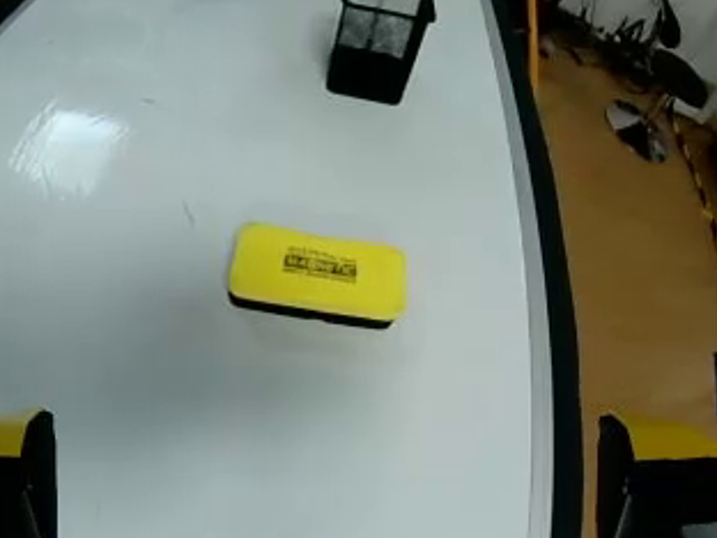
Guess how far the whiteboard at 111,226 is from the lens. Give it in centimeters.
32.2 cm

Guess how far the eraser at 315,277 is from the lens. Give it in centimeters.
29.6 cm

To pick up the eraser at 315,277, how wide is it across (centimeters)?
5.2 cm

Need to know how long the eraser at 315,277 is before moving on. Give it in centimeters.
11.1 cm

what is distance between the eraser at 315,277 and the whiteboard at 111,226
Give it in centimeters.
15.2 cm

